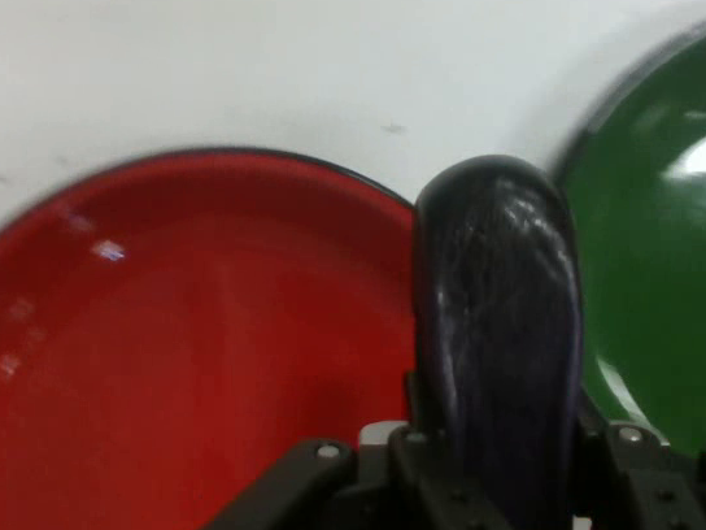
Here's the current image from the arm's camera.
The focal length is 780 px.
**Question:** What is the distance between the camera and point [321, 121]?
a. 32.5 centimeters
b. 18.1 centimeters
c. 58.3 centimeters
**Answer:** a

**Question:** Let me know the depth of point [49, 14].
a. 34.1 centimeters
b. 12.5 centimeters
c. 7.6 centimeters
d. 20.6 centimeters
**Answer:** a

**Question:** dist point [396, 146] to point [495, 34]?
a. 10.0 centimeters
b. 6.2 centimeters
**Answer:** b

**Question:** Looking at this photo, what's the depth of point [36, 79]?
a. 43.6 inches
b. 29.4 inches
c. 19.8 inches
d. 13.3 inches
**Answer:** d

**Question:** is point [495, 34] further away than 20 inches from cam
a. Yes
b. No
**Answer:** b

